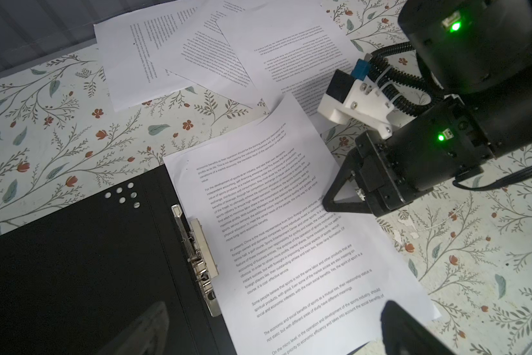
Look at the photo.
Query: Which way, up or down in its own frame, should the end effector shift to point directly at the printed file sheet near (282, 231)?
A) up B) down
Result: B
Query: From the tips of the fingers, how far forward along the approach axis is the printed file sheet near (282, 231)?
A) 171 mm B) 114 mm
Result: A
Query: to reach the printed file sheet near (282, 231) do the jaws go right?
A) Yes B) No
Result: A
